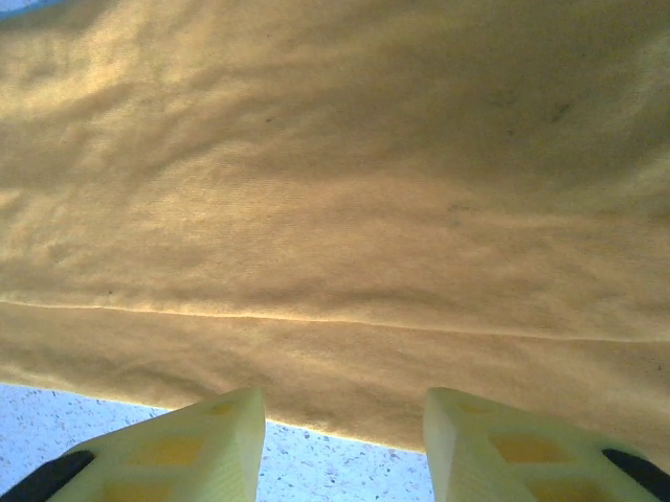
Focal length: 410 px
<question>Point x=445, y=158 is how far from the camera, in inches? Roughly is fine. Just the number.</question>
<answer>5</answer>
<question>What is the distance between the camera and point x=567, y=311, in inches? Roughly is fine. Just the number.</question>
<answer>5</answer>
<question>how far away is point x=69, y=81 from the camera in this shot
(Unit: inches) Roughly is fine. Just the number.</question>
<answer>7</answer>
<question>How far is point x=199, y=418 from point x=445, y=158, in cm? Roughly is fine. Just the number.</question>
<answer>11</answer>
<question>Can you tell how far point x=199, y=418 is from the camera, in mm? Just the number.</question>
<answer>74</answer>
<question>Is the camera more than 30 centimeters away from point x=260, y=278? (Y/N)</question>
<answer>N</answer>
